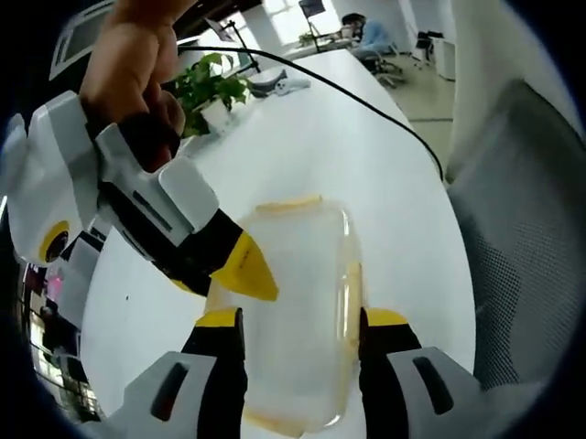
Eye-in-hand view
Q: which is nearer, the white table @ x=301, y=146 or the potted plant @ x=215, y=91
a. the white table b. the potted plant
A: a
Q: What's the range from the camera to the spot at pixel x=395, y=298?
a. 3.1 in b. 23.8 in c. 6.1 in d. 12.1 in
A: c
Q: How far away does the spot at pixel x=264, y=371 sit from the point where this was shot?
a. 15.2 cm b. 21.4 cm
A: a
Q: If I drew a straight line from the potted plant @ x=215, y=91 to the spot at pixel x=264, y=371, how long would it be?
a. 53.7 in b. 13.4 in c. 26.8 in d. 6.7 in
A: c
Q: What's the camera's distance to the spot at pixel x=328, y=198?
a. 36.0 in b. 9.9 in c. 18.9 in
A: b
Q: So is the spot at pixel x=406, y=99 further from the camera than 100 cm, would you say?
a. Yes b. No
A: a
